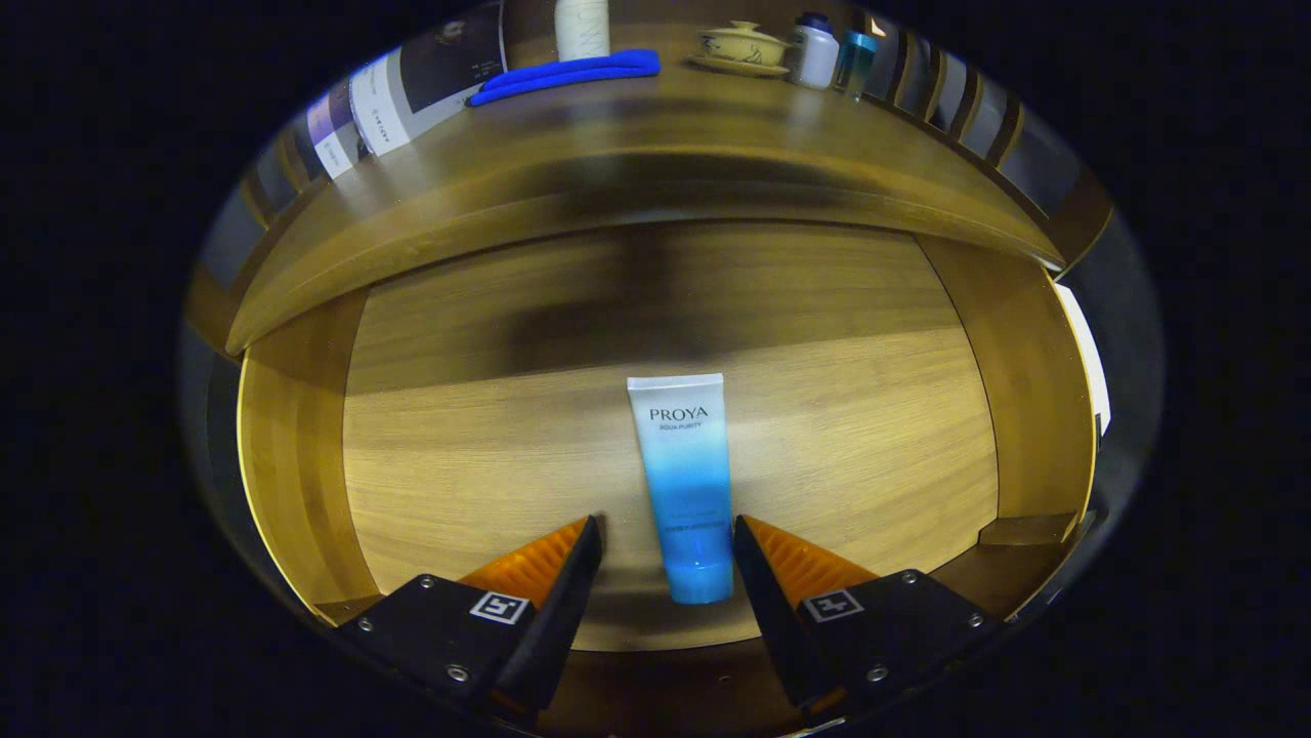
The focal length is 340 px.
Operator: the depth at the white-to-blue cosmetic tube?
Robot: 5.5 inches.
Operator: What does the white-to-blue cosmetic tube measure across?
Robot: 1.5 inches.
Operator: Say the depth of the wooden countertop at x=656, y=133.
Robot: 3.1 inches.
